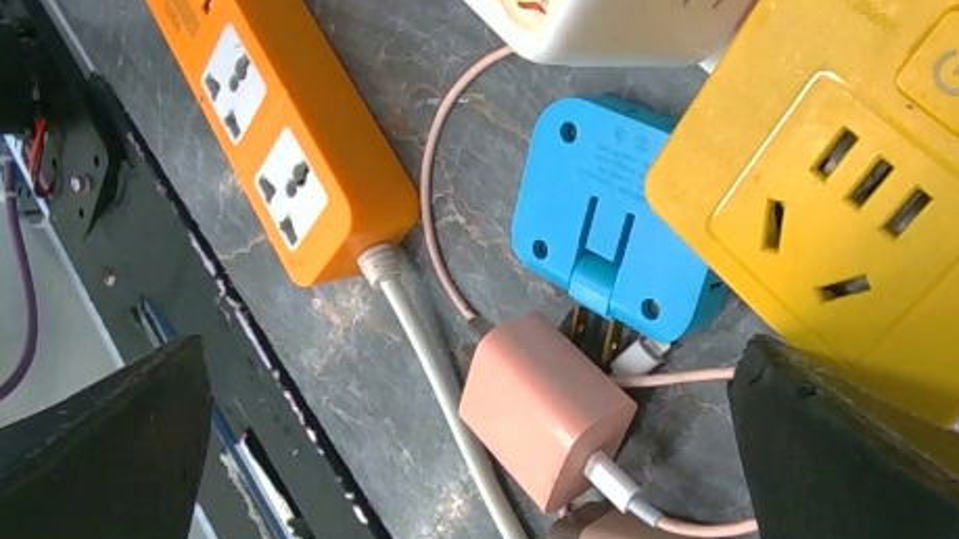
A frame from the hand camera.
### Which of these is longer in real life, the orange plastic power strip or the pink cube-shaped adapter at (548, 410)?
The orange plastic power strip.

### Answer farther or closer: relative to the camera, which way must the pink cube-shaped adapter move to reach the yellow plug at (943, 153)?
Closer.

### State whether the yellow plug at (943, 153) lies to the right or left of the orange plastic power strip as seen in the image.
Right.

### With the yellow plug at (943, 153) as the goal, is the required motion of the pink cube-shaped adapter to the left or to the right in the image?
Right.

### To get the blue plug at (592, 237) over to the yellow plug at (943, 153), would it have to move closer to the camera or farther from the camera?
Closer.

